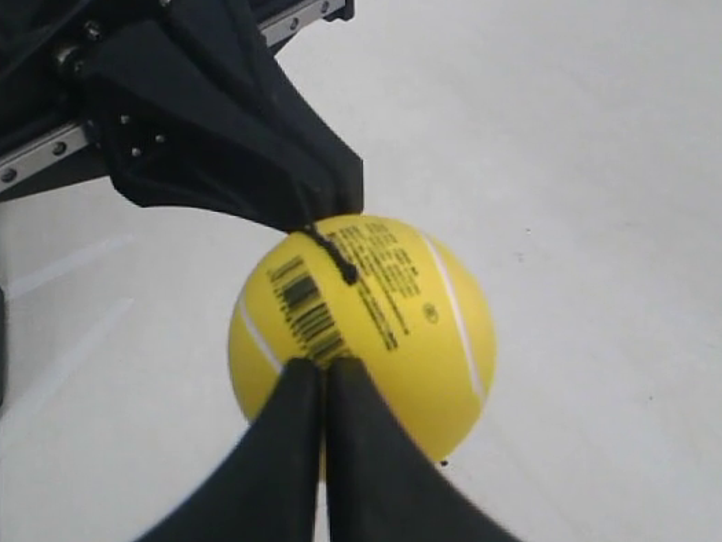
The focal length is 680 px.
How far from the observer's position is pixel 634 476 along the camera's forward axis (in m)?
0.300

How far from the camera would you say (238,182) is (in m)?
0.173

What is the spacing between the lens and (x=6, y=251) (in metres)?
0.540

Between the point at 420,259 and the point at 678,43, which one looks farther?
the point at 678,43

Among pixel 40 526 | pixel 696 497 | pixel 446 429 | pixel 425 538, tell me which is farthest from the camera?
pixel 40 526

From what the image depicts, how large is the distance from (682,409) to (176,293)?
0.303 m

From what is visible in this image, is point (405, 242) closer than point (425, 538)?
No

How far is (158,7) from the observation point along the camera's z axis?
0.188 meters

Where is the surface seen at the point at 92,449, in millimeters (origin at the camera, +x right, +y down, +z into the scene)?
(-146, 97, 374)

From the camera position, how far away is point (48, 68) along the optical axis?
0.575ft

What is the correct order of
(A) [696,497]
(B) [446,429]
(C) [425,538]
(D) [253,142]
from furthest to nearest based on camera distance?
(A) [696,497] > (D) [253,142] > (B) [446,429] > (C) [425,538]

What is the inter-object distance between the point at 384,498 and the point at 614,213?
1.239 feet

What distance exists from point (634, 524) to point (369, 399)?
230 mm

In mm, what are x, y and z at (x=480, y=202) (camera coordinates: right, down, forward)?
(79, -45, 452)

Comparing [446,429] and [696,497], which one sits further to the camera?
[696,497]

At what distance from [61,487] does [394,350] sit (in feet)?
0.988

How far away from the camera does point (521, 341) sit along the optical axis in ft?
1.192

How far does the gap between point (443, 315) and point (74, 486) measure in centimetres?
29.9

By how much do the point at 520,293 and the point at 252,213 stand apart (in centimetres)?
24.3

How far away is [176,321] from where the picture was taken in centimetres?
43.4

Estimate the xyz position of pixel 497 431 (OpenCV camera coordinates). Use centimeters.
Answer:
(6.4, 7.5, 32.9)

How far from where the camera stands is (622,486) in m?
0.298

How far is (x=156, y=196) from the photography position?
19.1 centimetres
